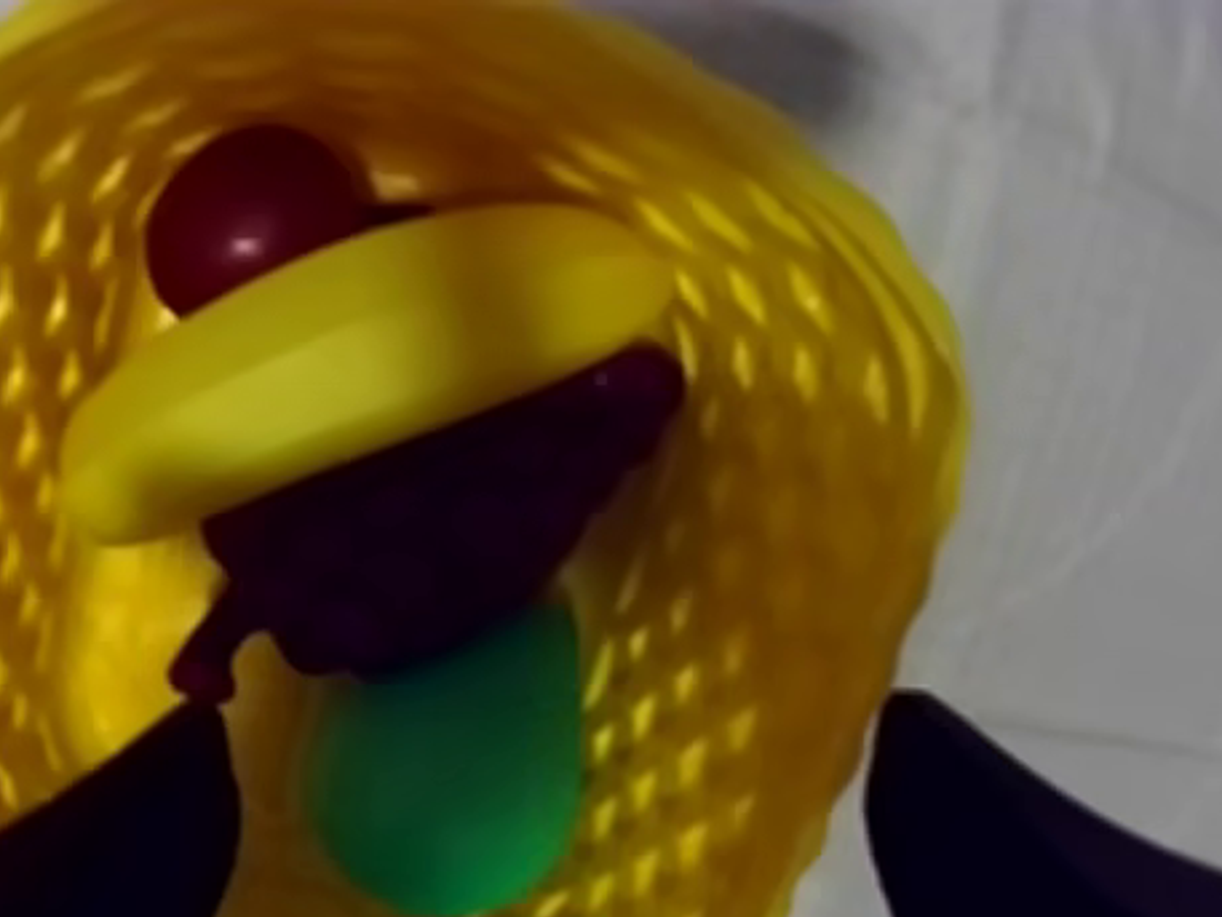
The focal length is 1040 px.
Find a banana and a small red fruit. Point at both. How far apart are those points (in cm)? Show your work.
Banana: at (378, 348), depth ≈ 17.7 cm
Small red fruit: at (255, 209), depth ≈ 18.5 cm
Difference in the image plane ≈ 4.0 cm
Depth difference = 18.5 - 17.7 = 0.8 cm
Total distance = √(difference in the image plane² + depth difference²) = √(4.0² + 0.8²) = 4.1 cm
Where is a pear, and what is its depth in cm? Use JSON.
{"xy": [453, 765], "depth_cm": 21.5}
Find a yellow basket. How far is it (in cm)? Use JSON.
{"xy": [790, 616], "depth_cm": 20.2}
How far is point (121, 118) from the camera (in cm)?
15.9
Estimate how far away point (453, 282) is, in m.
0.181
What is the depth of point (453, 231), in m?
0.185
